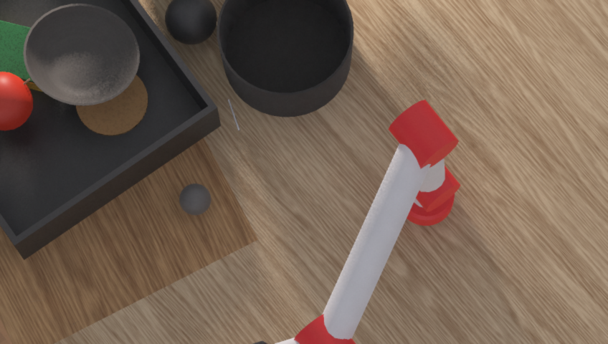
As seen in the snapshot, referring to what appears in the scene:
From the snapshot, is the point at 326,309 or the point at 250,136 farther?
the point at 250,136

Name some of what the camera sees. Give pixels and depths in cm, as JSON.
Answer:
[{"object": "ball", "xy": [191, 20], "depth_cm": 242.6}]

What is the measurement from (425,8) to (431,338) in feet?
1.424

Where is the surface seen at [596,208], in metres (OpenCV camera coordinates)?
(0.367, 0.045, 2.414)

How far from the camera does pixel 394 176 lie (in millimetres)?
2114

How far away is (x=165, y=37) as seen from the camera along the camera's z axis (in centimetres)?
248.8

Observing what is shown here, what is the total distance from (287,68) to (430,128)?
16.26 inches

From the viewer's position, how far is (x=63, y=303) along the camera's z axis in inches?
94.14

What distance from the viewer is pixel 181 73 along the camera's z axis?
2.413 meters

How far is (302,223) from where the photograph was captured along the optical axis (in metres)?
2.415

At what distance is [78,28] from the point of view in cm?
245.6

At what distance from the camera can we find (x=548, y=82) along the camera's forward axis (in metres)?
2.462

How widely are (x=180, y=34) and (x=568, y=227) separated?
0.545m

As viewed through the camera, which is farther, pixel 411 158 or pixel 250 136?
pixel 250 136

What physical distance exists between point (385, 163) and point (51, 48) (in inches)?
17.59

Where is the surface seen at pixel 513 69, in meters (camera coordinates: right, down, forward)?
(0.267, -0.131, 2.467)

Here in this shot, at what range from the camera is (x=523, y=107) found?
8.048ft
